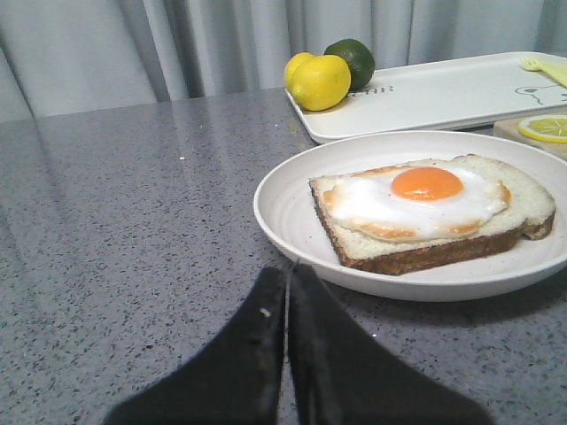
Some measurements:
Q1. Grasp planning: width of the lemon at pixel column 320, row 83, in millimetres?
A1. about 77 millimetres

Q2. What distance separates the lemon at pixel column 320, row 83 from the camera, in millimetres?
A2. about 499 millimetres

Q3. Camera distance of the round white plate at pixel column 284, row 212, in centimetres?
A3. about 29.4 centimetres

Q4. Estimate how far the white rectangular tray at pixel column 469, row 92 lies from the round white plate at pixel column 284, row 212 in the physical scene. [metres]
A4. about 0.357 metres

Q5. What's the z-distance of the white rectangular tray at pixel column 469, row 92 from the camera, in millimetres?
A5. about 534 millimetres

